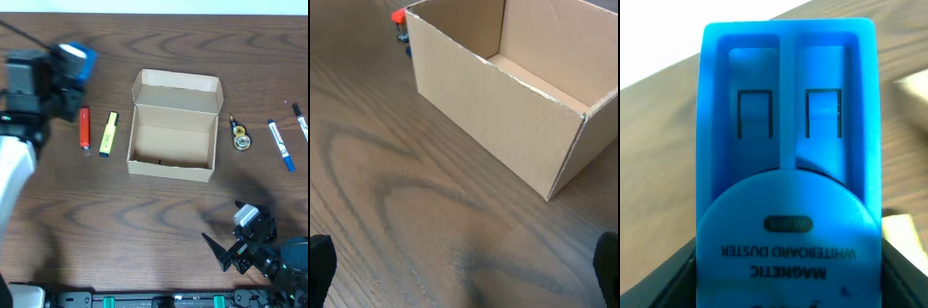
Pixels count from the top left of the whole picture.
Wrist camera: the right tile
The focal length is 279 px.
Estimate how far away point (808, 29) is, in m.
0.080
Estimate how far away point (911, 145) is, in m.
0.288
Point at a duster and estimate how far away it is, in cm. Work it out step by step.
Pixel: (789, 171)
Endpoints: (696, 163), (880, 163)
Size in the image = 880 - 696 = 184 px
Actual size: about 5.0 cm
Distance from the camera = focal length * actual size / size in the image = 279 * 5.0 / 184 = 7.6 cm
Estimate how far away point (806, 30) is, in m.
0.080
